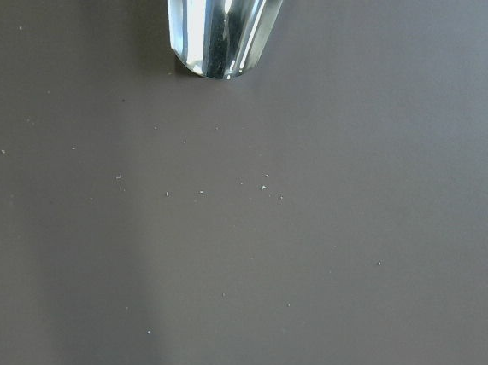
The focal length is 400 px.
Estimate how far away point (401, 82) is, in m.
0.33
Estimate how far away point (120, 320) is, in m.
0.35
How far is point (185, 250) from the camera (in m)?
0.34
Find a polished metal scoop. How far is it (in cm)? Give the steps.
Pixel: (219, 36)
Endpoints: (170, 39), (267, 39)
Apparent size = 267 - 170 = 97 px
Real size: about 7.3 cm
Distance = focal length * real size / apparent size = 400 * 7.3 / 97 = 30.1 cm
